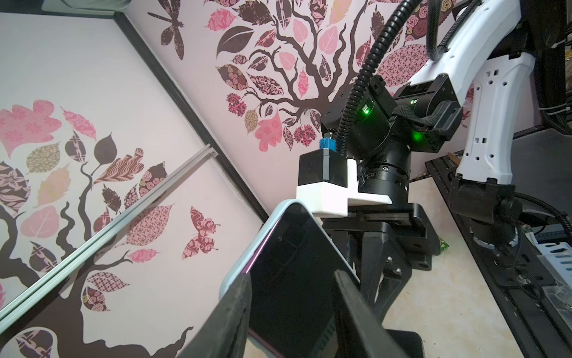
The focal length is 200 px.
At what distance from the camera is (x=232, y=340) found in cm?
6.8

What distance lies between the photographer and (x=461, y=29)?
0.900 ft

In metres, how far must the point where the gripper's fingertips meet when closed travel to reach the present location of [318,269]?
0.052

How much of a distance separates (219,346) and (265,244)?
60mm

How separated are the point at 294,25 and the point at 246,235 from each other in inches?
31.04

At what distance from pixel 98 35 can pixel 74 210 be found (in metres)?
0.537

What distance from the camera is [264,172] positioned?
0.902m

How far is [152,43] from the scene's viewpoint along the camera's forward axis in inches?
29.60

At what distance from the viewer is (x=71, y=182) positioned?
0.500m

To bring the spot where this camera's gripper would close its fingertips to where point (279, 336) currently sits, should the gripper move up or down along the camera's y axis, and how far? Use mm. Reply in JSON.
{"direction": "down", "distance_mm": 36}

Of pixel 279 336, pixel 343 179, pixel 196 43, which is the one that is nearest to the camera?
pixel 279 336

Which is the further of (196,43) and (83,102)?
(196,43)

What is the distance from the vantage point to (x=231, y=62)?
0.700 m

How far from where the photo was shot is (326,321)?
0.449 feet

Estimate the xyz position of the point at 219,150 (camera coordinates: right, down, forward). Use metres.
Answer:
(-0.313, -0.083, 0.898)

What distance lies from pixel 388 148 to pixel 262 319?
8.10 inches

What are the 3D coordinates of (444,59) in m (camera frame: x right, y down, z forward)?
(0.203, -0.136, 0.262)

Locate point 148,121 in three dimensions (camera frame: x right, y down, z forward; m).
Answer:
(-0.498, -0.161, 0.708)

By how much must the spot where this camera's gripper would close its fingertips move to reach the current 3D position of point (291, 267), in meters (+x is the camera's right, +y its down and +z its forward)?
(0.002, 0.006, 0.031)

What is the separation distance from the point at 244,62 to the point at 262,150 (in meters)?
0.312

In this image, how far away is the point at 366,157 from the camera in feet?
0.730

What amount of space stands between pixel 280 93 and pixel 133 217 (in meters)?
0.571

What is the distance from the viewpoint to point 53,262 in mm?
442

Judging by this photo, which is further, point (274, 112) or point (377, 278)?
point (274, 112)

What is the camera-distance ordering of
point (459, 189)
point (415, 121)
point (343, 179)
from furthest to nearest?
point (459, 189)
point (415, 121)
point (343, 179)

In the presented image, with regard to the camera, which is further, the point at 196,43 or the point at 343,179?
the point at 196,43

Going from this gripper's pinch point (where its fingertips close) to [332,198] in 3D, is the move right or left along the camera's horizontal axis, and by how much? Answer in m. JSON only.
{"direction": "right", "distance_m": 0.032}
